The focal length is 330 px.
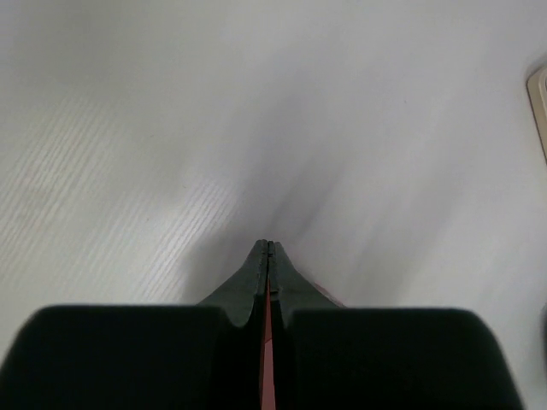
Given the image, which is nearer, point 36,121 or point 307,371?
point 307,371

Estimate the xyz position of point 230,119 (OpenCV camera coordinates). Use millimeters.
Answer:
(-38, -75, 282)

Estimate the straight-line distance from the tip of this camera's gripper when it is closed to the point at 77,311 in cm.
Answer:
11.7

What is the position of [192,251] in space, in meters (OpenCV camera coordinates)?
(-0.072, 0.038, 0.292)

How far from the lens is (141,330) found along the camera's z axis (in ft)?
0.11

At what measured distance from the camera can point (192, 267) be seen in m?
0.29

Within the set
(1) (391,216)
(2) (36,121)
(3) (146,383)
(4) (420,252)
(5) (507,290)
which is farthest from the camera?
(5) (507,290)

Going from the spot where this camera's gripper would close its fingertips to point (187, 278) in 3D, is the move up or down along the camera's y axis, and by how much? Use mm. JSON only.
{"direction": "down", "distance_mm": 43}

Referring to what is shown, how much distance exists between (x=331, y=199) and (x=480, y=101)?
8.46 inches

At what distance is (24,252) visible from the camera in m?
0.25

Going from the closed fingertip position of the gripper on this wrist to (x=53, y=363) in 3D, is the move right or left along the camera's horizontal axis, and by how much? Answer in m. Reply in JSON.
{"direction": "left", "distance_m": 0.018}

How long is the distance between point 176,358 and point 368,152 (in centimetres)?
32.9

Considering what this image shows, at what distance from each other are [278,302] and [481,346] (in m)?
0.06

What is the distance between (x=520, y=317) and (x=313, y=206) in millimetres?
384

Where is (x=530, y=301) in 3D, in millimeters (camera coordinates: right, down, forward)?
(369, 135, 475)

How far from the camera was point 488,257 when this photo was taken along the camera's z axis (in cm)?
42.6

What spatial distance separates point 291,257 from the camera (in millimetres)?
327

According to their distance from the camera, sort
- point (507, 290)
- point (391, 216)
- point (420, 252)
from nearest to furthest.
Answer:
point (391, 216), point (420, 252), point (507, 290)

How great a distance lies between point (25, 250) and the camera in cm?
24.8

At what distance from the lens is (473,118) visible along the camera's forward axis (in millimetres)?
374

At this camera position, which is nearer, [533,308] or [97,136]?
[97,136]

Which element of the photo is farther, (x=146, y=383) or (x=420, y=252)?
(x=420, y=252)

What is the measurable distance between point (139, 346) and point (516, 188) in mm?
506

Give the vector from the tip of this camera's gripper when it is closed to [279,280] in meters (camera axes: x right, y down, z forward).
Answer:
(0.003, 0.002, -0.051)

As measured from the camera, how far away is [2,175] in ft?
0.77

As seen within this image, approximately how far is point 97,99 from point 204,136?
83 millimetres

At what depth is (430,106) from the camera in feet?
1.15
